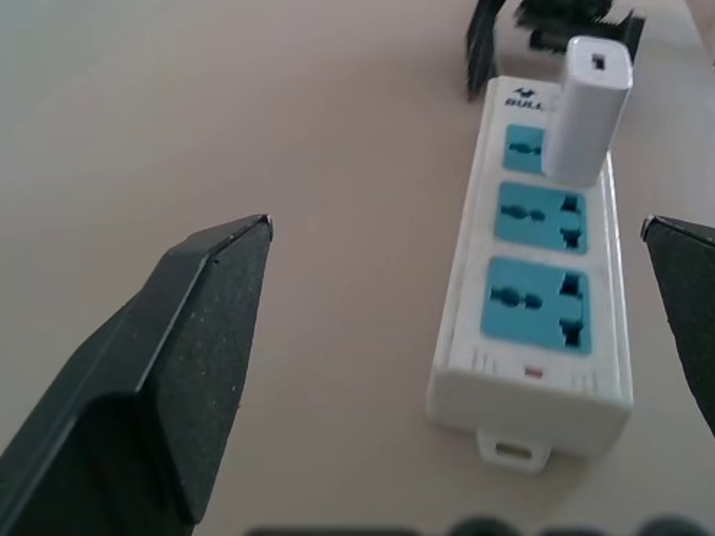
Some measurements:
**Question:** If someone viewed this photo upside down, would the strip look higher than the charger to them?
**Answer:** yes

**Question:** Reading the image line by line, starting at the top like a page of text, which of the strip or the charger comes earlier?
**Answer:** the charger

